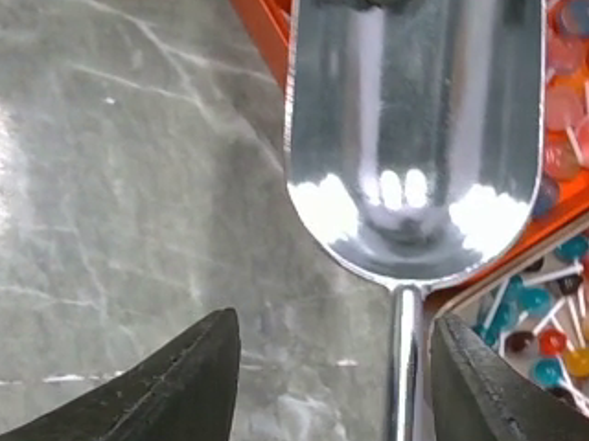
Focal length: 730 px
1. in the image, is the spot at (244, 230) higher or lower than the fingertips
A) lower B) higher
B) higher
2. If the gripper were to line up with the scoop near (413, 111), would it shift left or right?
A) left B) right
B) right
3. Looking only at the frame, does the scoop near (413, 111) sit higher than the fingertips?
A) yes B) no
A) yes
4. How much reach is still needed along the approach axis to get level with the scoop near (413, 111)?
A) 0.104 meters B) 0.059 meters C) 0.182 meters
B) 0.059 meters
